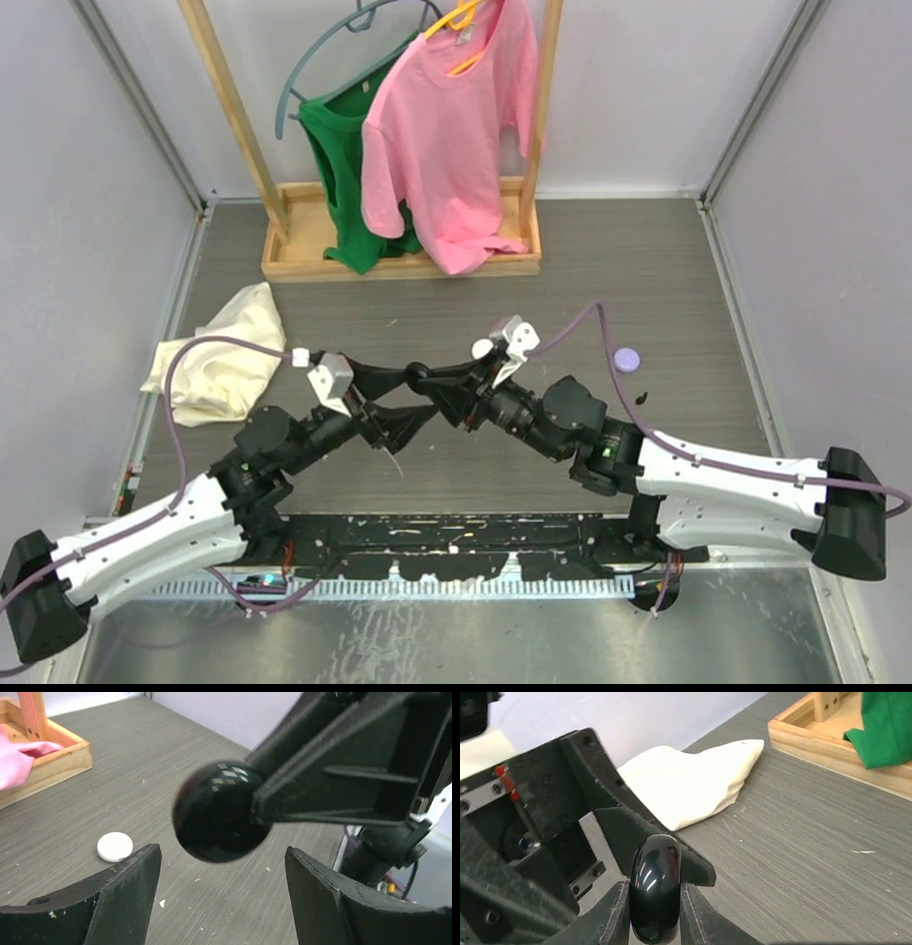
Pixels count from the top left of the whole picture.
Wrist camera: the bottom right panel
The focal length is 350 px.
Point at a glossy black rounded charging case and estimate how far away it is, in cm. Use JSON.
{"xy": [654, 885], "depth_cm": 13.4}
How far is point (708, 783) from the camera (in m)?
0.560
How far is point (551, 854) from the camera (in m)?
0.203
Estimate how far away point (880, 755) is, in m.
0.436
